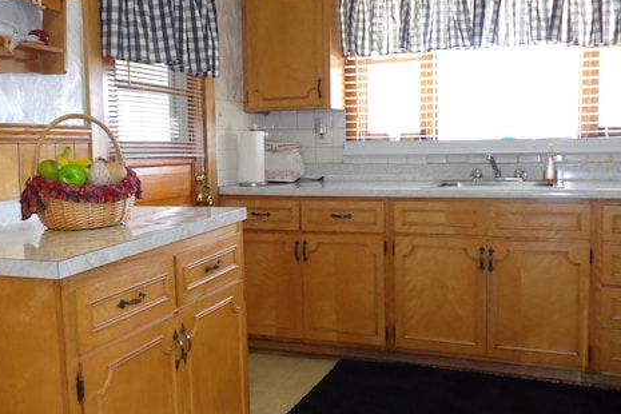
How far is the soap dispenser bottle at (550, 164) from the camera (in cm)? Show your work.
Edge pixels: (549, 145), (549, 184)
True size: about 19.8 cm
Size in the image = 184 - 145 = 39 px
Focal length: about 630 px
Depth = focal length * true size / size in the image = 630 * 19.8 / 39 = 319.8 cm
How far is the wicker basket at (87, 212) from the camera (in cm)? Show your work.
Edge pixels: (83, 113), (83, 230)
True size: about 33.8 cm
Size in the image = 230 - 113 = 117 px
Depth = focal length * true size / size in the image = 630 * 33.8 / 117 = 182.0 cm
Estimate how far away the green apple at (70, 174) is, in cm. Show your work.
Edge pixels: (57, 174), (87, 174)
True size: about 8.6 cm
Size in the image = 87 - 57 = 30 px
Depth = focal length * true size / size in the image = 630 * 8.6 / 30 = 180.6 cm
